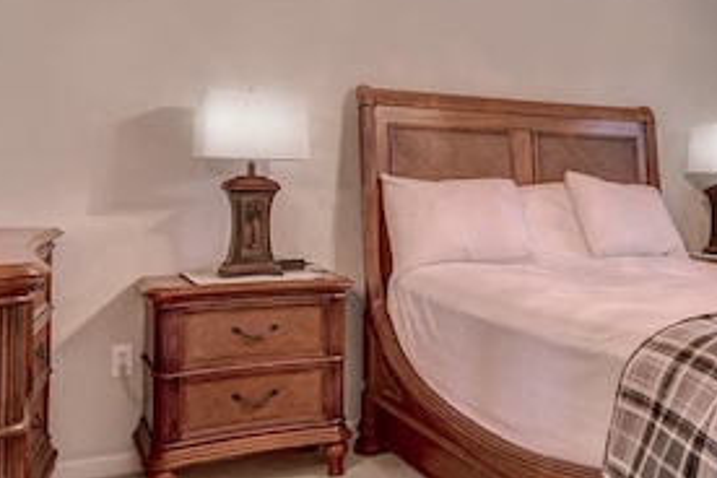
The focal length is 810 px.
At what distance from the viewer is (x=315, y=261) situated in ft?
12.2

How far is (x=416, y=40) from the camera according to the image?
3851mm

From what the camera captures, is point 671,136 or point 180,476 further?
point 671,136

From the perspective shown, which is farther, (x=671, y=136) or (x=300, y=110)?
(x=671, y=136)

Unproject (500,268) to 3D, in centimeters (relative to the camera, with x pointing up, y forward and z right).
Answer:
(-12, 319, 58)

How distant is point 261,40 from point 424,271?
4.12 feet

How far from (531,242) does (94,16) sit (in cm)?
204

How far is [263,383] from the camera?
3.23 m

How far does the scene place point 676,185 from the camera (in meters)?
4.40

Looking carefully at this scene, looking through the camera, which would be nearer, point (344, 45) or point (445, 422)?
point (445, 422)

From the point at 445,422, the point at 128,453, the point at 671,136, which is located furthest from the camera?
the point at 671,136

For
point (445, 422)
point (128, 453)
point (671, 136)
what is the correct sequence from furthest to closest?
point (671, 136) → point (128, 453) → point (445, 422)

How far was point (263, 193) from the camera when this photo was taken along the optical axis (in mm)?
3355

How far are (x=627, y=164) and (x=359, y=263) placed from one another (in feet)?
5.08

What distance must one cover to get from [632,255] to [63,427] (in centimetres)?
251

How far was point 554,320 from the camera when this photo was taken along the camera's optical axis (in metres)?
2.26

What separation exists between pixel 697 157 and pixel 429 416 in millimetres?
2276

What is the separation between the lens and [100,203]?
342 centimetres

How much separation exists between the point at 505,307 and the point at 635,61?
2.39 metres

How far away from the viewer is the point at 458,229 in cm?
343

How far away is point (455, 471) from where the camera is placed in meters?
2.87

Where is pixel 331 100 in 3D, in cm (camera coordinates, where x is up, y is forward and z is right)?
(64, 372, -11)

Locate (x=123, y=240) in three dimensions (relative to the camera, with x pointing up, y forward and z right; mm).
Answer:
(2, 3458, -927)
